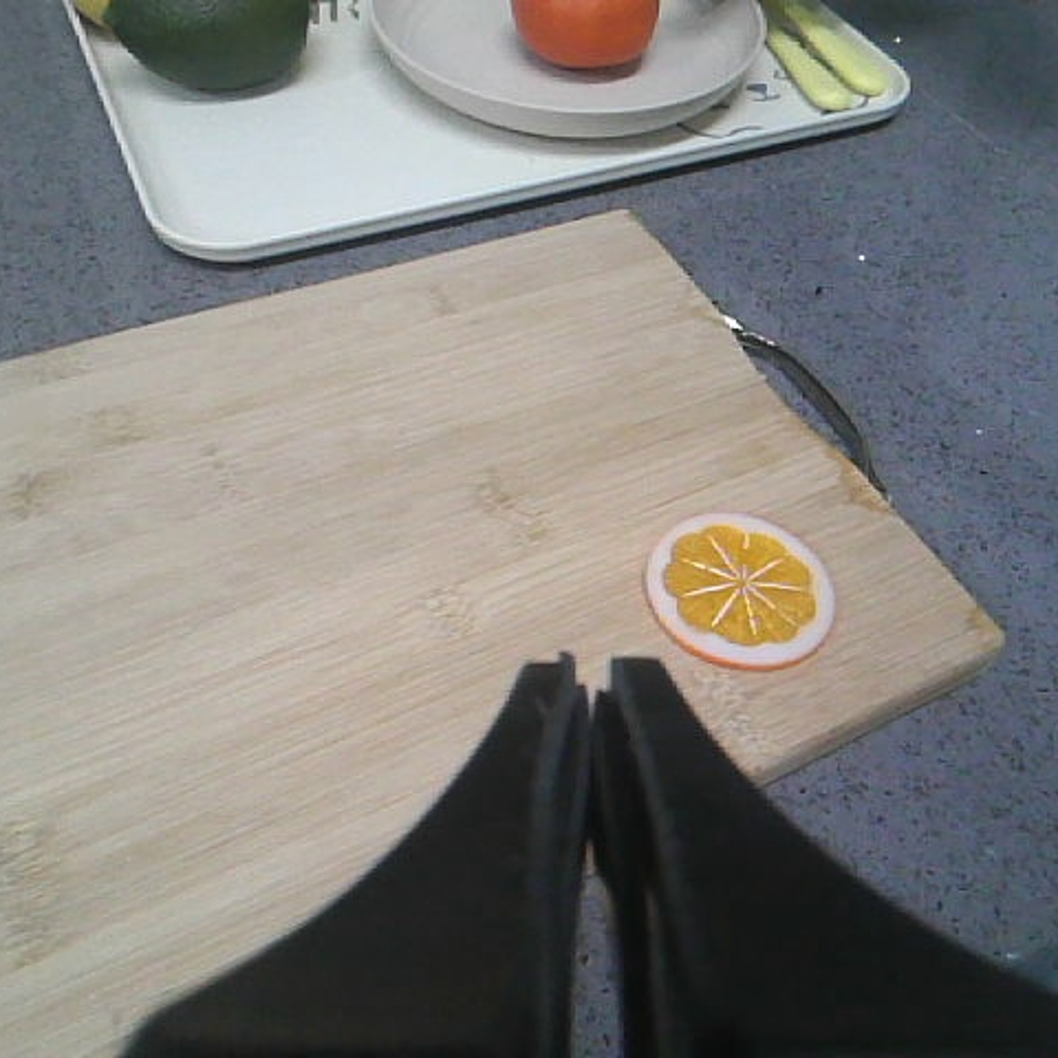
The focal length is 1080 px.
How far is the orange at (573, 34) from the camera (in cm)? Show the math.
True span ≈ 6.2 cm
Edges: (521, 34), (651, 34)
Apparent span = 651 − 521 = 130 px
Depth = focal length × true span ÷ apparent span = 1080 × 6.2 ÷ 130 = 51.5 cm
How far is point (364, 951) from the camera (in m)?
0.066
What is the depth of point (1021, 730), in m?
0.327
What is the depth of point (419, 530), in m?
0.338
